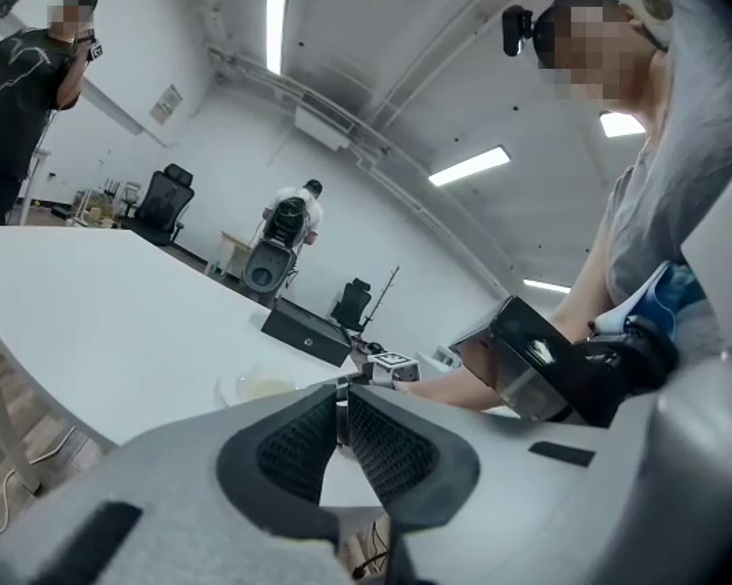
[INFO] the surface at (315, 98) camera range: 2.1 m
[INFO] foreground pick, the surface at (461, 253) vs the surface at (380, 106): the surface at (380, 106)
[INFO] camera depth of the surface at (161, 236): 1.4 m
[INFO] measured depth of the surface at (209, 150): 2.4 m
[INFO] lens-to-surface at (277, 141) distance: 2.8 m
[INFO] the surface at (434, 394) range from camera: 0.3 m
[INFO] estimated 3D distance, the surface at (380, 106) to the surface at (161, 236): 3.0 m
